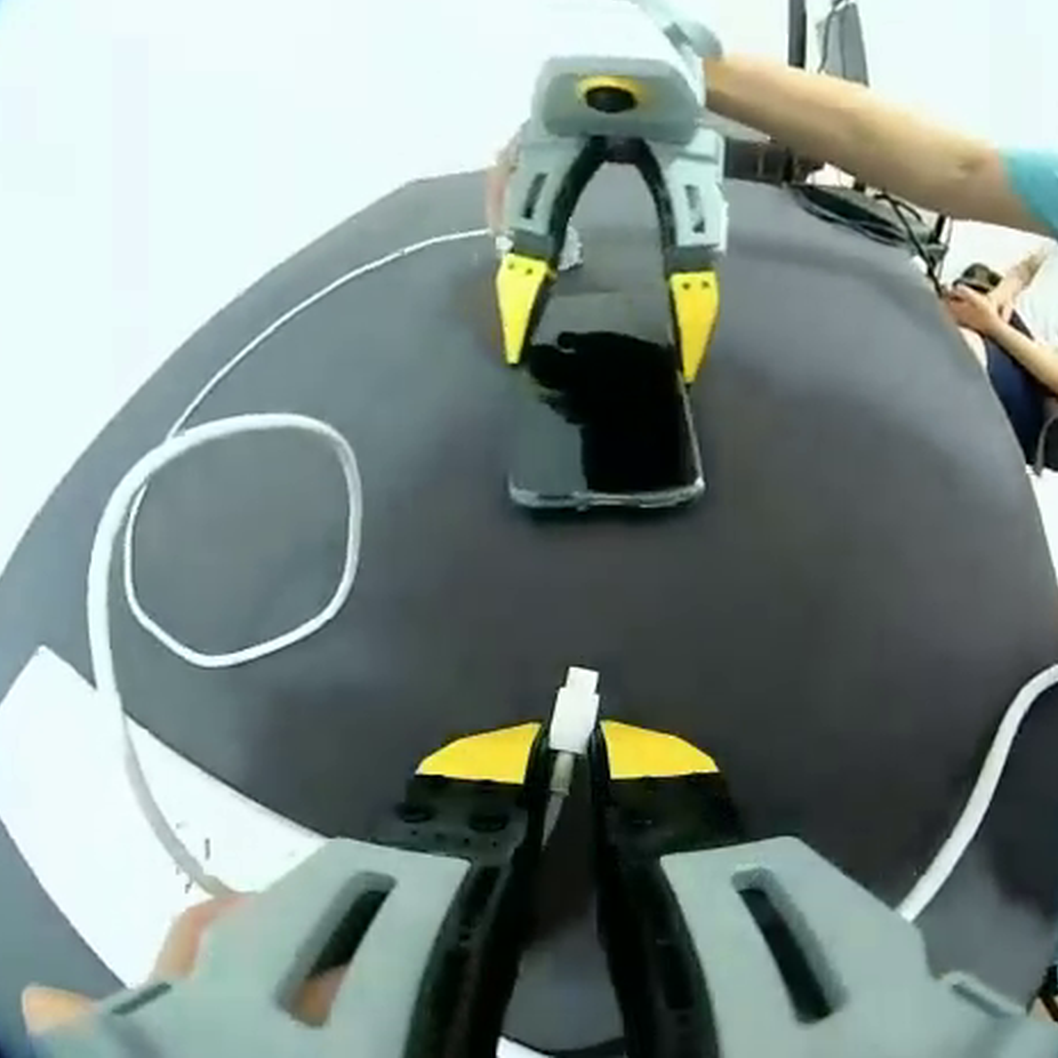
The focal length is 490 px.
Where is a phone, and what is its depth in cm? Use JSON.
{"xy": [604, 439], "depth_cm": 19.7}
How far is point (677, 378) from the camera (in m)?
0.220
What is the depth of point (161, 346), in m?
0.333
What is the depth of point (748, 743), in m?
0.126
